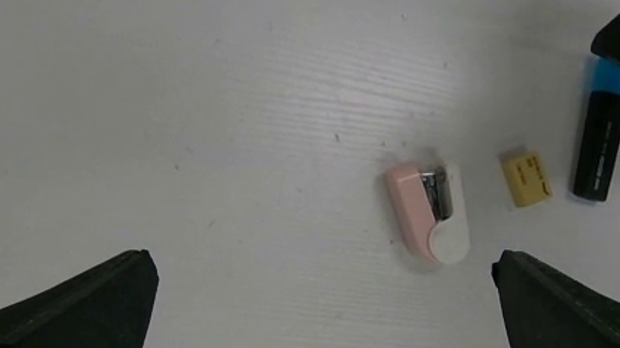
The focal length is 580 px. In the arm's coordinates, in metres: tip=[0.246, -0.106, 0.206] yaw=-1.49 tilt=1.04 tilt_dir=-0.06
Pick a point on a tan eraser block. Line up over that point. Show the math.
Tan eraser block: at (525, 174)
Going straight down, the gripper lands at: (262, 271)
Gap right in the picture: about 0.166 m
Gap up in the picture: about 0.061 m
Picture right, in the arm's axes = (cos(yaw), sin(yaw)) = (cos(-1.49), sin(-1.49)) = (0.081, -0.997)
Picture up, in the arm's axes = (-sin(yaw), cos(yaw)) = (0.997, 0.081)
Move = gap right * picture right + gap up * picture up = 0.166 * (0.081, -0.997) + 0.061 * (0.997, 0.081) = (0.074, -0.161) m
Target = tip + move = (0.246, -0.106) + (0.074, -0.161) = (0.320, -0.267) m
Distance to move = sqrt(0.074^2 + (-0.161)^2) = 0.177 m
Already lined up (within 0.02 m)? 0.177 >= 0.02, so no
